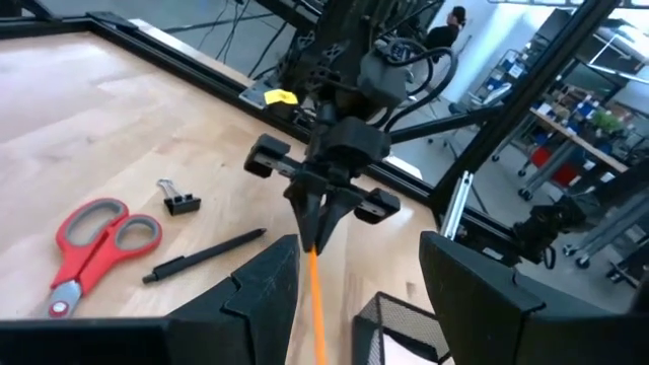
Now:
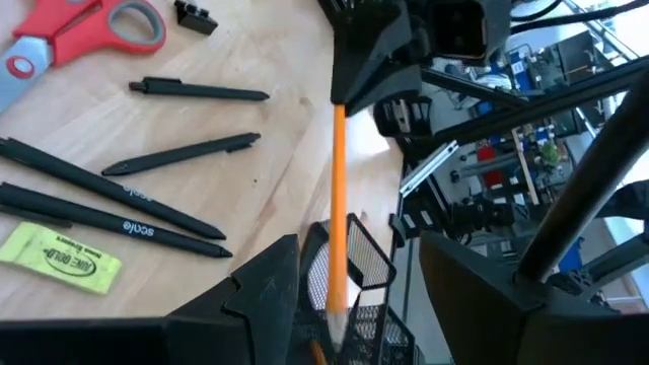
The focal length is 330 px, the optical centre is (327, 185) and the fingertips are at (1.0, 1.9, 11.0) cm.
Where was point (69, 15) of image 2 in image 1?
[86, 255]
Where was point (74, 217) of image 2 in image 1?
out of view
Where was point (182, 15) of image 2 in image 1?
[172, 208]
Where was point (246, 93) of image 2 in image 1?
[244, 237]
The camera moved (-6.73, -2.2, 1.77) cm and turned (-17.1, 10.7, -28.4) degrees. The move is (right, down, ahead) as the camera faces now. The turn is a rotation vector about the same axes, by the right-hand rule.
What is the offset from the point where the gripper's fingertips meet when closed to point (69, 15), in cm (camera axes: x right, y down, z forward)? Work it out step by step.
Match in image 1: (86, 255)
Lens distortion: small
With the camera's turn undone = (86, 255) rotated by (17.1, -10.7, 28.4) degrees = (-15, -6)
Shift in x = -15 - 69 = -84 px
Pixels from centre = -15 - 327 = -342 px
Depth = (focal length * move right - pixels from centre * move ahead) / shift = (330 * (-6.73) - (-342) * 1.77) / (-84) = (-2220.9 - (-605.34)) / (-84) = -1615.56 / (-84) = 19.2 cm
Right of the camera: about -15.2 cm
Down from the camera: about -10.0 cm
From the fingertips = (right, down, depth) - fingertips = (-15.2, -10.0, 19.2) - (1.0, 1.9, 11.0) = (-16.2, -11.9, 8.2) cm
Would the fingertips close on that exact spot? no
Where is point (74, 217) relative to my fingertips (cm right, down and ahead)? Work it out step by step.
Match in image 1: out of view, so can't triangulate
Estimated depth: about 16.9 cm
Right of the camera: about -13.1 cm
Down from the camera: about 1.7 cm
From the fingertips = (right, down, depth) - fingertips = (-13.1, 1.7, 16.9) - (1.0, 1.9, 11.0) = (-14.1, -0.2, 5.9) cm
Would the fingertips close on that exact spot? no
